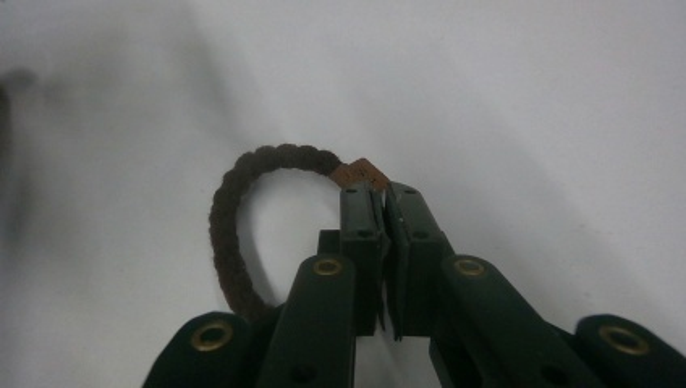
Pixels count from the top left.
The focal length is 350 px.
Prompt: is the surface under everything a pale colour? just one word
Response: yes

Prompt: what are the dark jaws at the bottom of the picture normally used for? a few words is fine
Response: gripping and picking things up

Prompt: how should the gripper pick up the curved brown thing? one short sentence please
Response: close the jaws gently around the thick ropy part and lift it slowly.

Prompt: How far is the surface at (228,194) from me, looking through this camera? Measure in centimeters. Roughly is fine.
Response: 12 centimeters

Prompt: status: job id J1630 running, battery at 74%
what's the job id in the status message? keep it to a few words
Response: J1630

Prompt: Is the surface at (361,89) more distant from the camera than 20 centimeters?
Response: No

